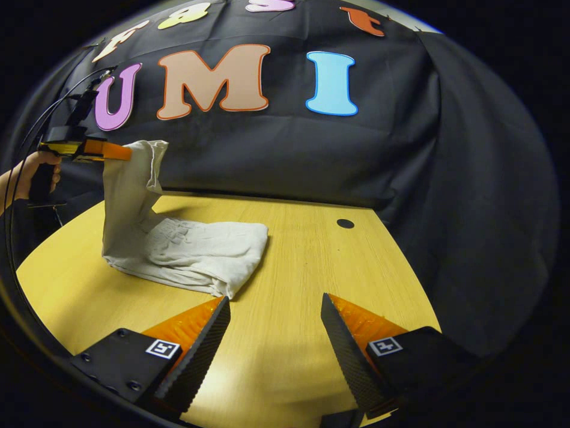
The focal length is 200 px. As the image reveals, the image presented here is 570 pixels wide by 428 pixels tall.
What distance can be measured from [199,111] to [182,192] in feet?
1.258

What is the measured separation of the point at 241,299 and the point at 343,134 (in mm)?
568

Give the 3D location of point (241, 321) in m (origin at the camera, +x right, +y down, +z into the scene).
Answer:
(-0.067, 0.190, 0.252)

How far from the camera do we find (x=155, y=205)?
59.4cm

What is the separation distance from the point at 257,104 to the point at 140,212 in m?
0.492

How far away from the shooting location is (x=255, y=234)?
1.373 feet

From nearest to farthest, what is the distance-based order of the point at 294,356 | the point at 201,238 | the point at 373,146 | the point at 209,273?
the point at 294,356 → the point at 209,273 → the point at 201,238 → the point at 373,146

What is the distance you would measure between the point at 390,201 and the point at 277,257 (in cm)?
48.8

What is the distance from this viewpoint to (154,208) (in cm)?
57.4

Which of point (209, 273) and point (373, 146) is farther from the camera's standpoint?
point (373, 146)

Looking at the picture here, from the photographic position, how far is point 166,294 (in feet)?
0.896

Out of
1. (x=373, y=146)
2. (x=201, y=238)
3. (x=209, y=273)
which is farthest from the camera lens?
(x=373, y=146)

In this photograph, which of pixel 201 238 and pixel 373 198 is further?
pixel 373 198

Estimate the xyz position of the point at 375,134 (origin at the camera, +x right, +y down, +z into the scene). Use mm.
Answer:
(295, -291, 521)

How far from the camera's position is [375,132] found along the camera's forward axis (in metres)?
0.518

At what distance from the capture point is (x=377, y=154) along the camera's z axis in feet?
1.820

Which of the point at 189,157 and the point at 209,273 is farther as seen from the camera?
the point at 189,157

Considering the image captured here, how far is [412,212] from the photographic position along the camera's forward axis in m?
0.625

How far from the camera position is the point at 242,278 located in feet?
0.993

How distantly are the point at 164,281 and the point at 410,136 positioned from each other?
32.66 inches

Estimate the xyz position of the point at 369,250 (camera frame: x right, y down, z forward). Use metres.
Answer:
(0.213, 0.104, 0.444)

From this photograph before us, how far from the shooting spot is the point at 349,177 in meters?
0.603

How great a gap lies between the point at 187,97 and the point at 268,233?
1.843 ft
